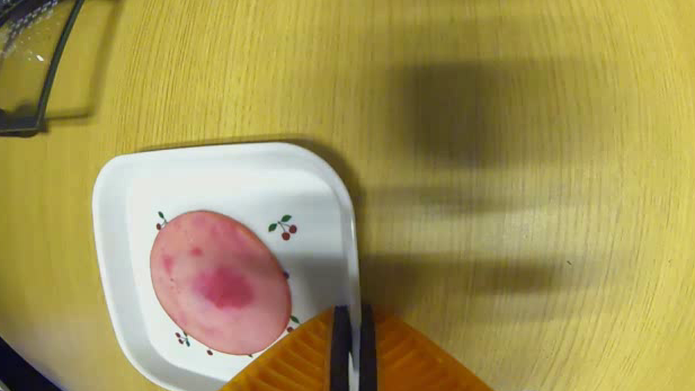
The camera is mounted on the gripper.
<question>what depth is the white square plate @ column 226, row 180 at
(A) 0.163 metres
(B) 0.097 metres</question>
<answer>(A)</answer>
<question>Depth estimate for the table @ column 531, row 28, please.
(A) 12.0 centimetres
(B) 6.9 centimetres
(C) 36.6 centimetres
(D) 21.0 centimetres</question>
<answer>(A)</answer>
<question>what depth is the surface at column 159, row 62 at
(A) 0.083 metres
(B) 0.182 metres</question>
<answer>(B)</answer>
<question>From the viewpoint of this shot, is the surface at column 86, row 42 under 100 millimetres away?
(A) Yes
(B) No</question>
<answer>(B)</answer>
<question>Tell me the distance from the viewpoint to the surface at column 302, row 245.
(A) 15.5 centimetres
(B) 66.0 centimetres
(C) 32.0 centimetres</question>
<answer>(A)</answer>
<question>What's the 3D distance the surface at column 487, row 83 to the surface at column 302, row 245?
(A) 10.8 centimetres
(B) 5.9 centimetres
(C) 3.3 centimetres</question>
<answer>(A)</answer>
